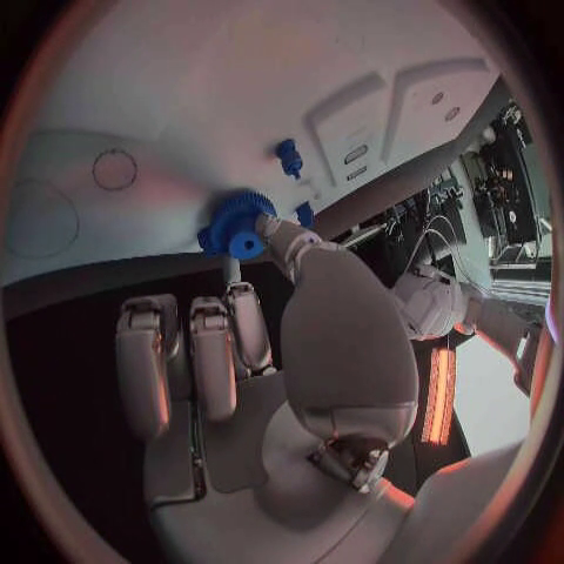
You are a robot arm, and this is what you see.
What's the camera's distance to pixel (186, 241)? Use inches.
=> Looks like 5.7 in.
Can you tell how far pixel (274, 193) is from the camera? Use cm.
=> Around 14.3 cm.
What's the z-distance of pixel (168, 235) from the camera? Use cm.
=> Pixel (168, 235) sits about 11.9 cm away.
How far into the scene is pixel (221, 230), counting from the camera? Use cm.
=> 13.0 cm.
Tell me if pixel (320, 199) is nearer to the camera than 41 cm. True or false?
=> True
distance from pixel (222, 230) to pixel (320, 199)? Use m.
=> Roughly 0.135 m in a straight line.
